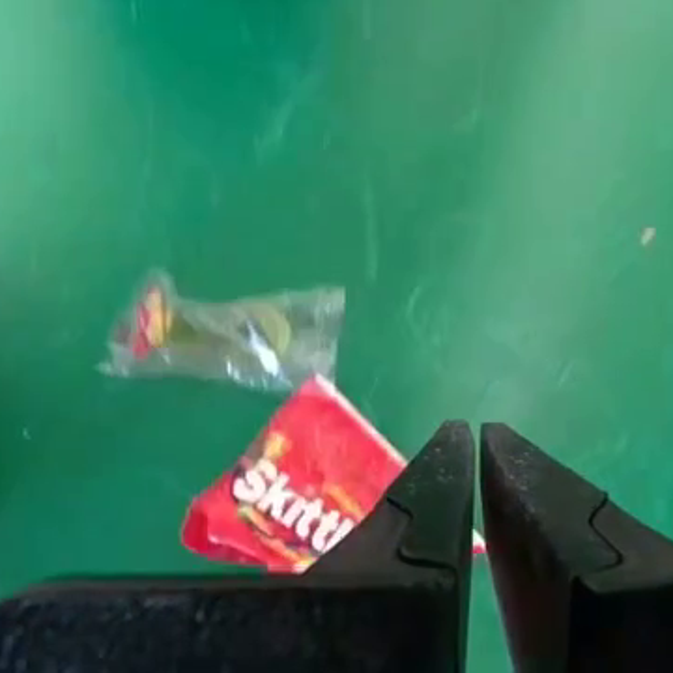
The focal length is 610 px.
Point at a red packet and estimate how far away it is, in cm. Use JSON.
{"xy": [281, 507], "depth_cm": 20.1}
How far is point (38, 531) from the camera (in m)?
0.206
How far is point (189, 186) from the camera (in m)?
0.228
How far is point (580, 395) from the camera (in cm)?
23.0
